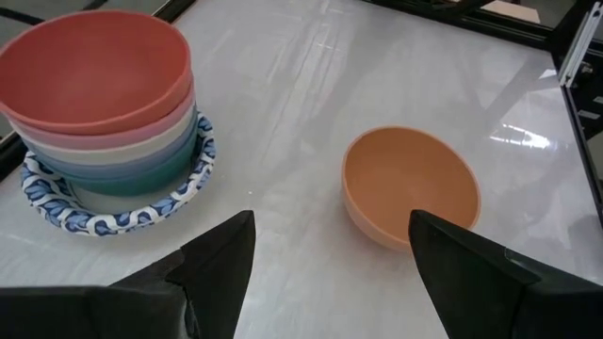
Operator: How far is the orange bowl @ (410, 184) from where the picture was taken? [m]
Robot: Estimated at 0.397 meters.
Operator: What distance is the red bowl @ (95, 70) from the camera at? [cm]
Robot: 31.4 centimeters from the camera.
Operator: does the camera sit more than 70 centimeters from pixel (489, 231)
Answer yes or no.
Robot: No.
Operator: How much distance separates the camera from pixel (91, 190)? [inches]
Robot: Pixel (91, 190) sits about 11.6 inches away.
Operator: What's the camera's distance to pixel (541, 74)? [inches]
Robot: It's roughly 25.1 inches from the lens.
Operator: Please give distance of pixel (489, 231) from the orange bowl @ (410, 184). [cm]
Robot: 12.2 centimeters
